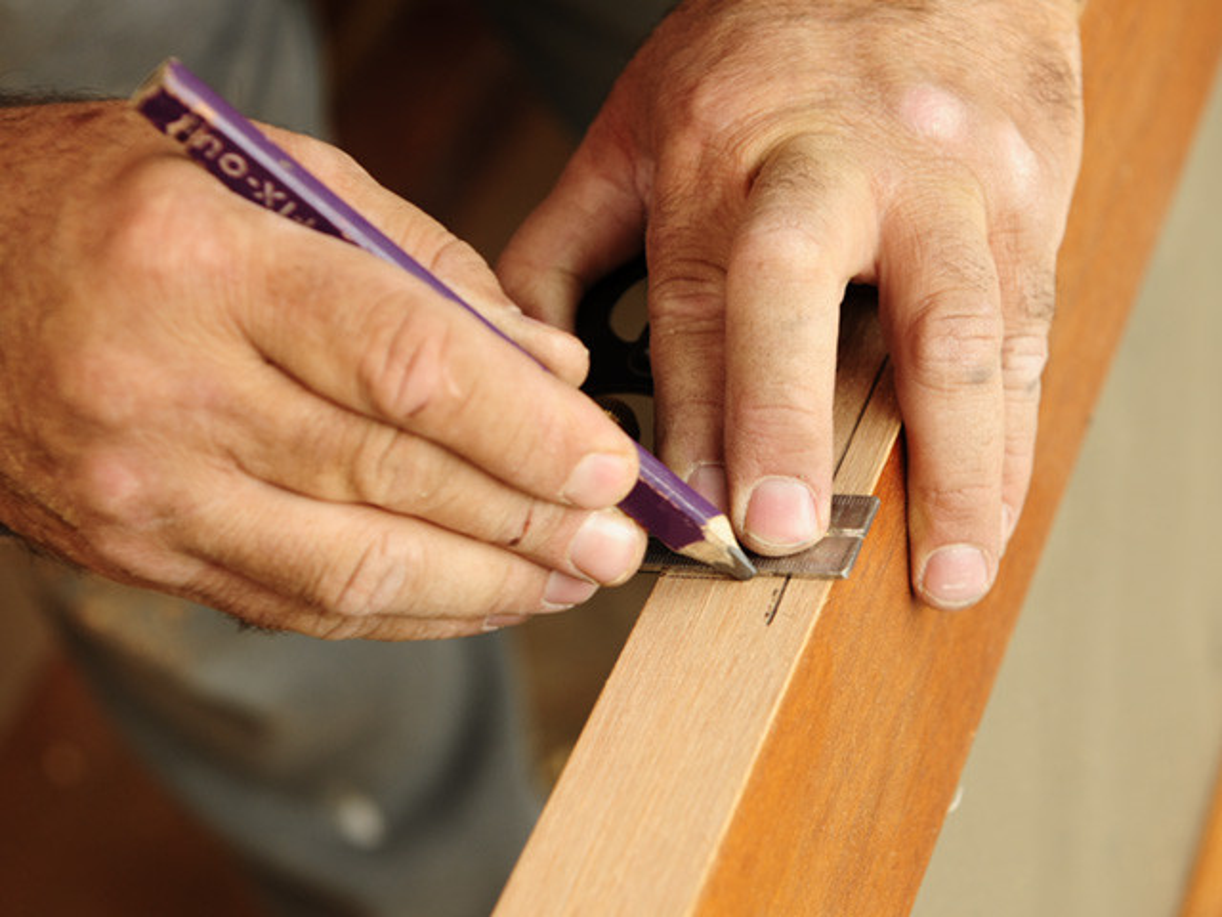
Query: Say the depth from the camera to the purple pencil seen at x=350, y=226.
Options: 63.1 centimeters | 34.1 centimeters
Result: 34.1 centimeters
